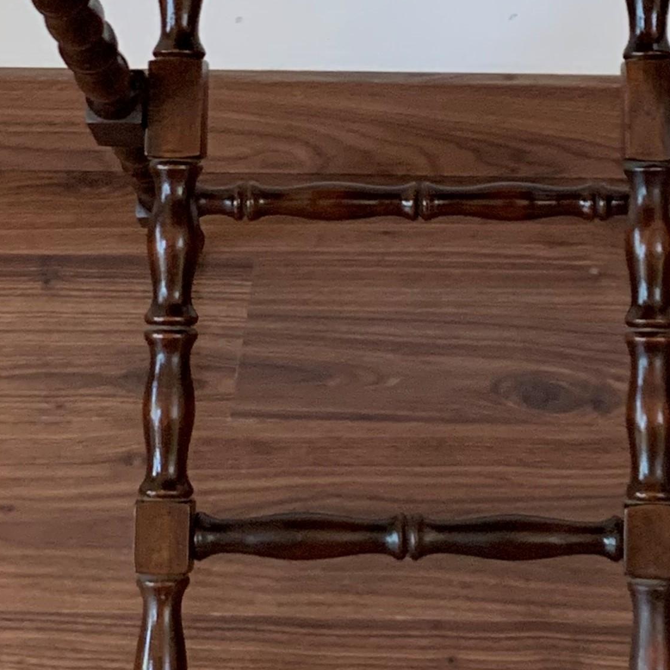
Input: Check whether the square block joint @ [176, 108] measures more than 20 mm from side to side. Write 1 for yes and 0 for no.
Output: 1
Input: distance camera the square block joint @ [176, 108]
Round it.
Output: 152 cm.
